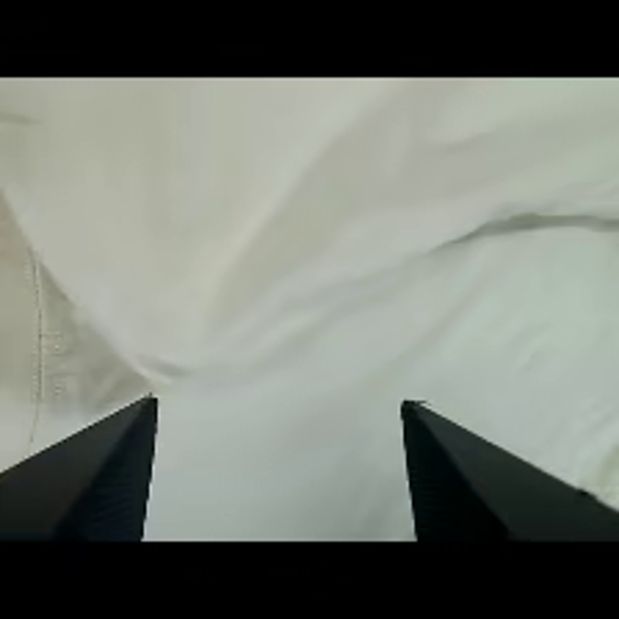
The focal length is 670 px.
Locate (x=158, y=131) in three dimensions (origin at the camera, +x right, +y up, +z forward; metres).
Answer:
(-0.044, 0.065, 0.227)

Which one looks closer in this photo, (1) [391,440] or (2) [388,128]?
(2) [388,128]

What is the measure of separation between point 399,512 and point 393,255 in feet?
0.521

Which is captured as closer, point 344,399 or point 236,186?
point 236,186

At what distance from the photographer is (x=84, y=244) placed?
233 millimetres

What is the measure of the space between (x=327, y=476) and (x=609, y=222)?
19.7 centimetres

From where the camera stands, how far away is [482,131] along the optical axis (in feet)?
0.937

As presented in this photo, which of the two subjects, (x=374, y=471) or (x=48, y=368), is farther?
(x=374, y=471)

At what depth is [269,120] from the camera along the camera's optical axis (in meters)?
0.243

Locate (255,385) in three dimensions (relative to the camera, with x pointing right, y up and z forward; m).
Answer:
(-0.014, -0.029, 0.292)

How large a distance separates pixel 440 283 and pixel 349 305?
4.9 centimetres

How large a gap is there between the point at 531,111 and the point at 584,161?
0.152ft

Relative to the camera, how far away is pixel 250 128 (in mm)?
241

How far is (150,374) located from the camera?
0.878ft

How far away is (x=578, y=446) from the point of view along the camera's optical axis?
424 mm

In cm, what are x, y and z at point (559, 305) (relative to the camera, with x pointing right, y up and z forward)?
(14.6, 0.8, 35.7)

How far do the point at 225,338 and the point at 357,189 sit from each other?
8.2 centimetres

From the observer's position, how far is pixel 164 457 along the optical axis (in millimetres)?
286

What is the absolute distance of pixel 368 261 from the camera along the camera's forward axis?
29.0cm

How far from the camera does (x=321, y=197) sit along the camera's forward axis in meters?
0.266

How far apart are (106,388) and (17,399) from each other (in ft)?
0.107
